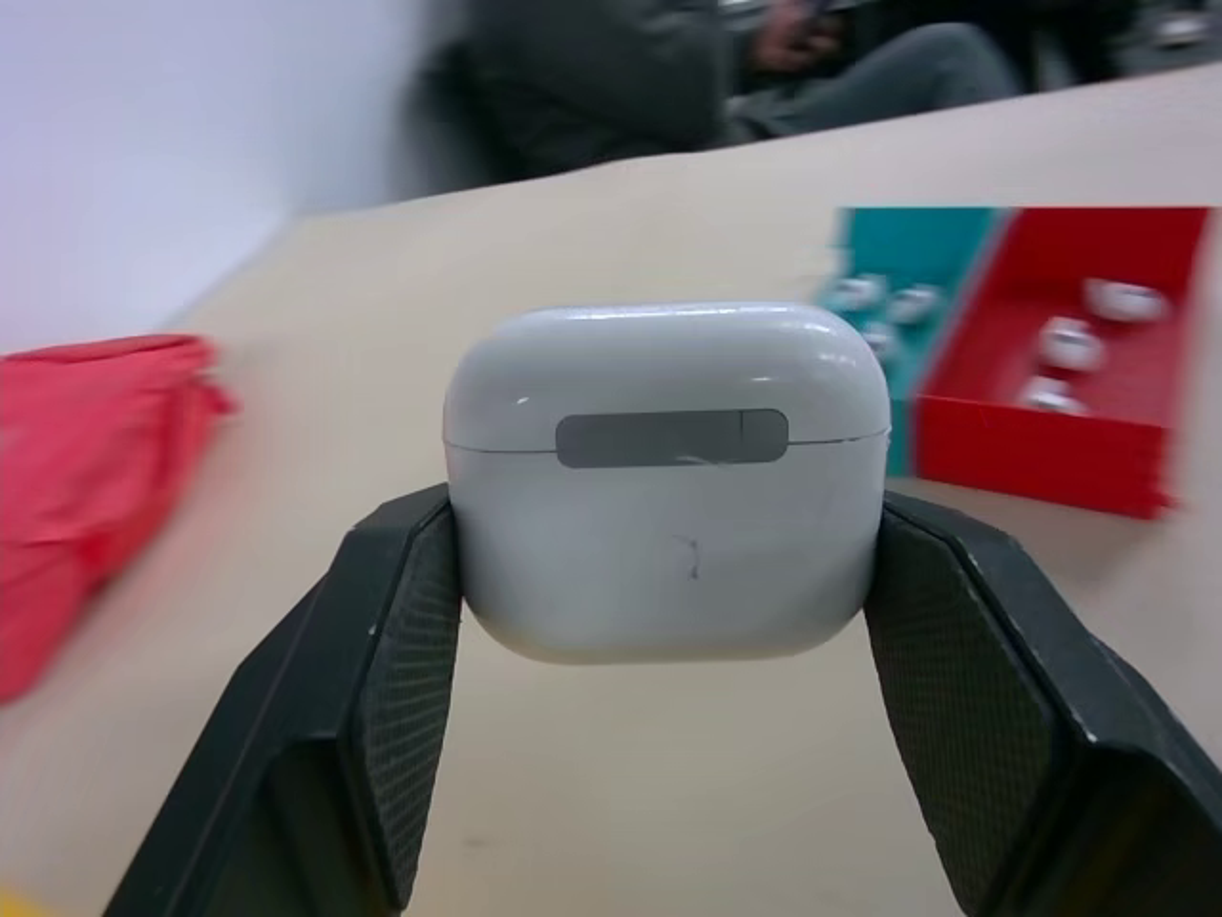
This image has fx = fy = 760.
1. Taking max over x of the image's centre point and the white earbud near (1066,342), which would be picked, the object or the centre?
the object
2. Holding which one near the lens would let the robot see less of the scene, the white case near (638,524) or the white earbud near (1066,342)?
the white case
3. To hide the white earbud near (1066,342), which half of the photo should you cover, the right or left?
right
